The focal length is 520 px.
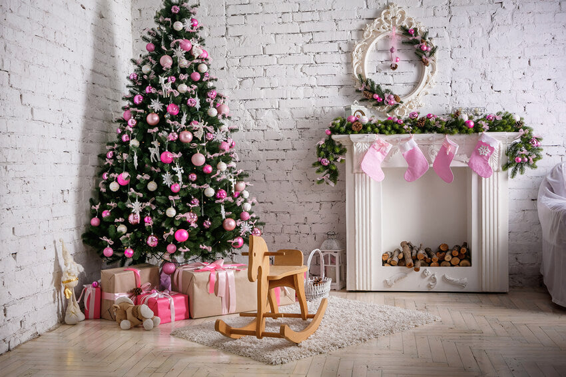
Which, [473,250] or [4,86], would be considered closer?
[4,86]

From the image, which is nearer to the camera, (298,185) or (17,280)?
(17,280)

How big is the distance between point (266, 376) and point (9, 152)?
6.95ft

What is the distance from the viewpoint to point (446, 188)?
4.73 metres

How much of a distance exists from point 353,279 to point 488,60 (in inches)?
90.5

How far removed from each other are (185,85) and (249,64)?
39.7 inches

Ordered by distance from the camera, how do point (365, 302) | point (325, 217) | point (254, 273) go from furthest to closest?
point (325, 217), point (365, 302), point (254, 273)

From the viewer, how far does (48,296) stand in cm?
360

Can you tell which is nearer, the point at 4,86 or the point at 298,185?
the point at 4,86

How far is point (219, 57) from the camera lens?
498 centimetres

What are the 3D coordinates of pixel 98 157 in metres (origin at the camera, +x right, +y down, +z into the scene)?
(-1.52, -0.26, 4.26)

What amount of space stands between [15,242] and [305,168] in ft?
8.40

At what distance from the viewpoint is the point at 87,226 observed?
13.7 ft

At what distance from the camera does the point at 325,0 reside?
484cm

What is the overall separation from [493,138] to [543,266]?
3.85ft

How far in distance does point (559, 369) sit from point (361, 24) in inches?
131

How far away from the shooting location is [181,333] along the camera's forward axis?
11.0 feet

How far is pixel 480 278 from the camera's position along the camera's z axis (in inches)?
173

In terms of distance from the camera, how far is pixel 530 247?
15.2ft

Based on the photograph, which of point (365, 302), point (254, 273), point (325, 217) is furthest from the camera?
point (325, 217)

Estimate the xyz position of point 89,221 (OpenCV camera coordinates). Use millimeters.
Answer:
(-1579, 269, 4215)

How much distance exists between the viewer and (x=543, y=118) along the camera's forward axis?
15.0ft

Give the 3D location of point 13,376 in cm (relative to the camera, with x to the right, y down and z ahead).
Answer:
(-141, 98, 270)
